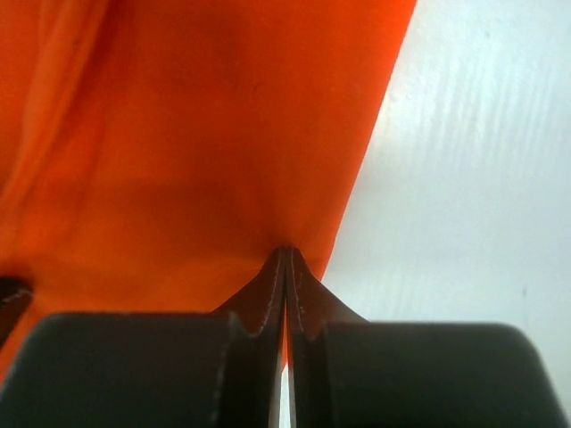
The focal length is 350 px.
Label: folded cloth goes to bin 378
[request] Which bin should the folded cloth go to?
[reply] Bin 378
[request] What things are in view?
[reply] An orange cloth, a white surface, a black gripper and a small dark object at the left edge.
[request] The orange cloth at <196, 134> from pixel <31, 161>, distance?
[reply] ~62 millimeters
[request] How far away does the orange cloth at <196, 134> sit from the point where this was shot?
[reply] ~130 millimeters
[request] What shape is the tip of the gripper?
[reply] Tapered to a point
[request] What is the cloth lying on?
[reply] The cloth is lying on a white surface.
